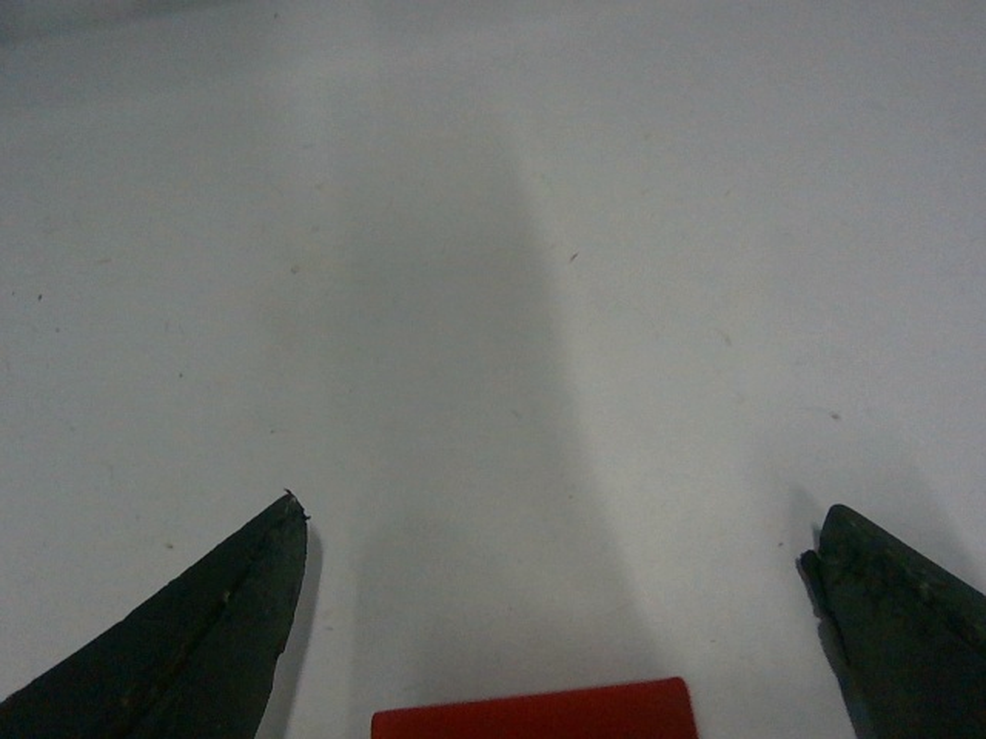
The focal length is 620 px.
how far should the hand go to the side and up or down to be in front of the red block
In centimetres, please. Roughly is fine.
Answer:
1 centimetre right, 1 centimetre down.
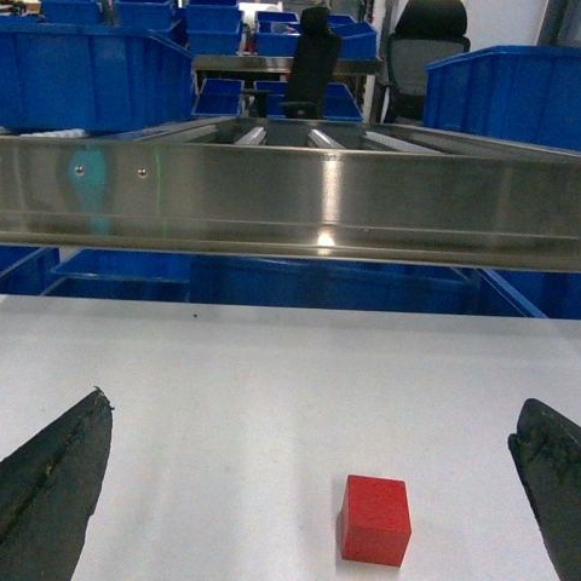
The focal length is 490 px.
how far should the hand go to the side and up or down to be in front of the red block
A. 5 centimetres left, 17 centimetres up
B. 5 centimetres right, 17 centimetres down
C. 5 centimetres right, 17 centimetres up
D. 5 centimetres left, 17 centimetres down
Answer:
B
